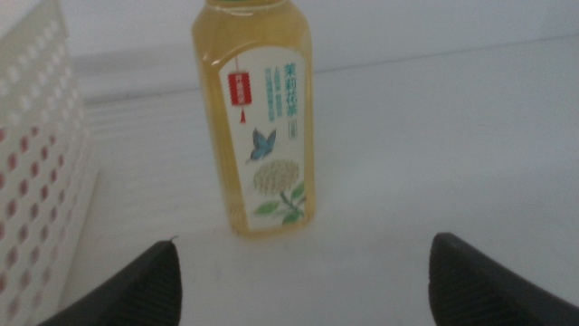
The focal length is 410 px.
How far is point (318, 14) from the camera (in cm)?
44.2
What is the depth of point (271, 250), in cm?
26.9
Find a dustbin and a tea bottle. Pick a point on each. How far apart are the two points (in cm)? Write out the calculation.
Dustbin: at (36, 136), depth ≈ 24.0 cm
Tea bottle: at (262, 127), depth ≈ 21.5 cm
Difference across the image ≈ 13.4 cm
Depth difference = 24.0 − 21.5 = 2.5 cm
Distance = √(difference across the image² + depth difference²) = √(13.4² + 2.5²) = 13.6 cm
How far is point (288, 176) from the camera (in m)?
0.242
